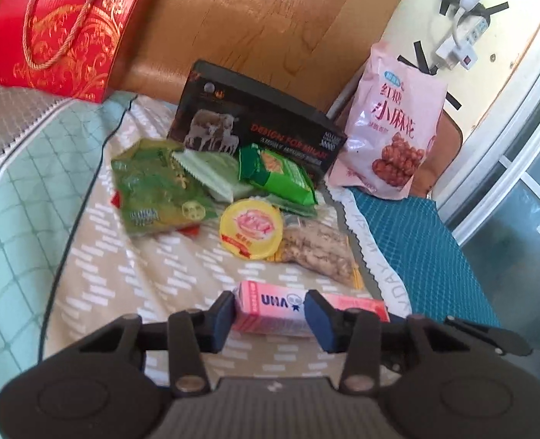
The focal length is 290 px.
(1) In this picture, how far from the camera is the bright green packet at pixel (279, 175)?
Solution: 25.9cm
(2) In this picture, how far from the camera is the yellow-lidded cup at pixel (251, 228)?
Solution: 20.6cm
(3) In this picture, how far from the camera is the pink box at pixel (267, 307)?
Solution: 14.2cm
(4) In this picture, how far from the camera is the dark green bag at pixel (156, 194)?
Solution: 19.5cm
(5) In this picture, how far from the camera is the spot at pixel (139, 102)?
Solution: 33.1cm
(6) In this picture, how far from the camera is the spot at pixel (290, 239)?
Solution: 23.3cm
(7) Camera-to-beige patterned cloth at pixel (144, 275) range?
Solution: 16.2cm
(8) What is the true 3D distance from the pink box at pixel (267, 307) to the beige patterned cloth at pixel (144, 275)?
Solution: 7.9cm
